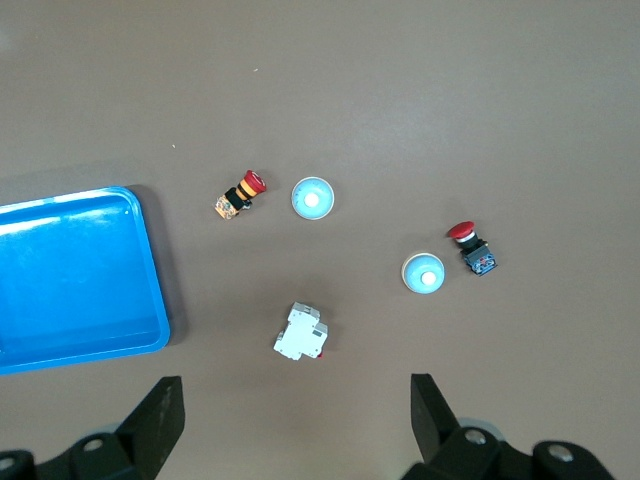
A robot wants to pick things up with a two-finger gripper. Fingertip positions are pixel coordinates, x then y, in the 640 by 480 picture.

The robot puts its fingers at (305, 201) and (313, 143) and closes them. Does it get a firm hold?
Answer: No

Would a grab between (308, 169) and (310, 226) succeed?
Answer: Yes

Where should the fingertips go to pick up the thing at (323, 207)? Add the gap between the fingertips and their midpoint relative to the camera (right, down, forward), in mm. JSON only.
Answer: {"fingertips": [[293, 180], [333, 216]], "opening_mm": 80, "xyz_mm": [-13, -65, 579]}

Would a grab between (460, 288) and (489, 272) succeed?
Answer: No

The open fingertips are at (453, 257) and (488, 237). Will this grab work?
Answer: Yes

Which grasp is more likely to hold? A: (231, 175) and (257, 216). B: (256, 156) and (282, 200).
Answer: A

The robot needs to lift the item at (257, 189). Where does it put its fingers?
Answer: [[229, 181], [256, 210]]

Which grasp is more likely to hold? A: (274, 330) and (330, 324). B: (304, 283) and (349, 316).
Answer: A

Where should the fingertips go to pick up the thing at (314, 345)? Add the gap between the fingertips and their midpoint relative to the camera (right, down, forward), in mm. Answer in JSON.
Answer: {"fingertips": [[280, 320], [329, 342]], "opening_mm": 86, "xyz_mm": [-27, 143, 617]}

